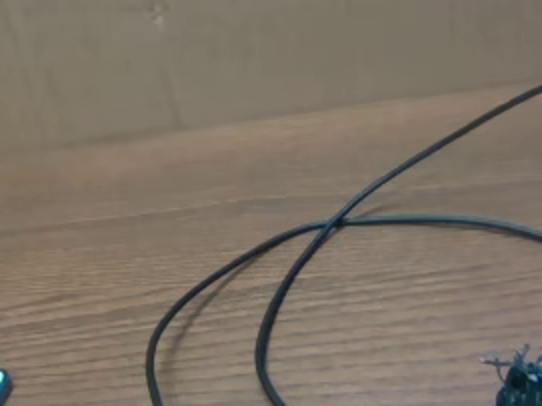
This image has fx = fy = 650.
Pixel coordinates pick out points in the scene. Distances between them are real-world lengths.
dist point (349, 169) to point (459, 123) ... 4 in.
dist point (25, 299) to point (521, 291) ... 12 in.
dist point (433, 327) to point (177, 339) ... 6 in.
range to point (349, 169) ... 21 in.
